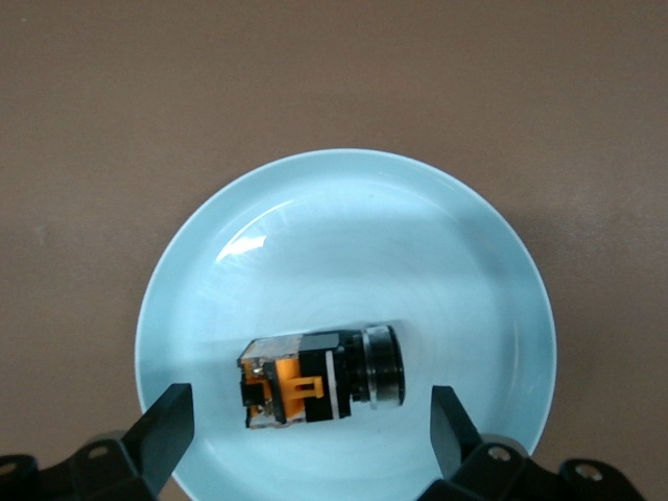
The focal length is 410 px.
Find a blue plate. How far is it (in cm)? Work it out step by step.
Pixel: (328, 239)
Opposite edges: (138, 325), (552, 325)
Size in pixels = 552 − 138 = 414 px
Real size ≈ 18.2 cm
Distance = focal length × real size / size in pixels = 410 × 18.2 / 414 = 18.0 cm
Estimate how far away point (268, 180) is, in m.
0.180
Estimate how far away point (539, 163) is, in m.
0.194
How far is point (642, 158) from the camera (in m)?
0.194
